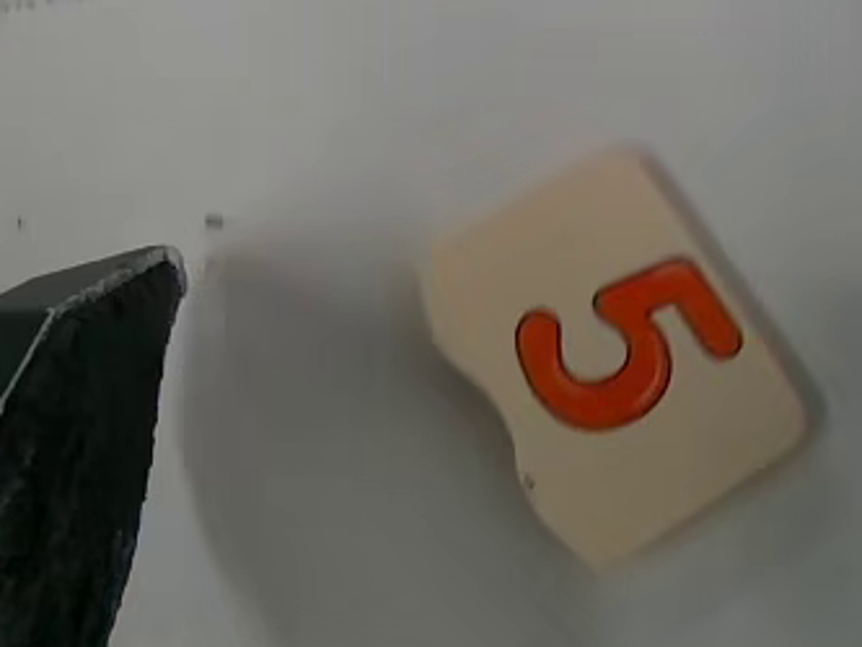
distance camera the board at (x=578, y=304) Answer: approximately 103 mm
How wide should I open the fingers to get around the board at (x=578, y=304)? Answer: approximately 27 mm
